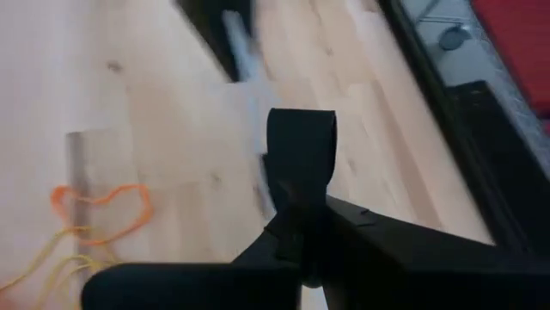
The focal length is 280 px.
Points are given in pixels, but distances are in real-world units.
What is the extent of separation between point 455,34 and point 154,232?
5.896 feet

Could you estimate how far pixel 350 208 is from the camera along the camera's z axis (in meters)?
0.082

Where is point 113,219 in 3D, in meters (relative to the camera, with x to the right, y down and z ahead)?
(-0.118, 0.044, 0.198)

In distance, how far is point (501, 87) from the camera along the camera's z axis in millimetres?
986

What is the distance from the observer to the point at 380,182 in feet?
0.888

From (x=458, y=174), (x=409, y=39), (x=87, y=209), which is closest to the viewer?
(x=87, y=209)

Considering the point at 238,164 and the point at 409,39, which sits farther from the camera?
the point at 409,39

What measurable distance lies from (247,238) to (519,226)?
273mm

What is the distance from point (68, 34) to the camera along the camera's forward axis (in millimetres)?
238

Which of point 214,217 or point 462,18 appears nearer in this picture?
point 214,217

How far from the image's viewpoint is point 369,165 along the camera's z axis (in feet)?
0.900

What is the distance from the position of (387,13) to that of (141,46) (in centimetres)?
30.0

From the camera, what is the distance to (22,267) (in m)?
0.175

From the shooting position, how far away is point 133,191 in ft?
0.683

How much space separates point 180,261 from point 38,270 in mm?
87

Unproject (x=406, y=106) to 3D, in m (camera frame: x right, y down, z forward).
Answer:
(0.148, -0.058, 0.316)

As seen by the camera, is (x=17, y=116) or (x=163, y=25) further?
(x=163, y=25)

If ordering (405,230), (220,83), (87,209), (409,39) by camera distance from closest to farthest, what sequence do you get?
(405,230) → (87,209) → (220,83) → (409,39)

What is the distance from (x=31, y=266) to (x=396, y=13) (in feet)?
1.428

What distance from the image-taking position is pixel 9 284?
0.171m

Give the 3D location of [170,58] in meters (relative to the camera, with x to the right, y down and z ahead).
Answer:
(-0.099, -0.091, 0.256)

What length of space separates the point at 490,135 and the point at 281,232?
65.4cm

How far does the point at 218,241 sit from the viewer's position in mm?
212
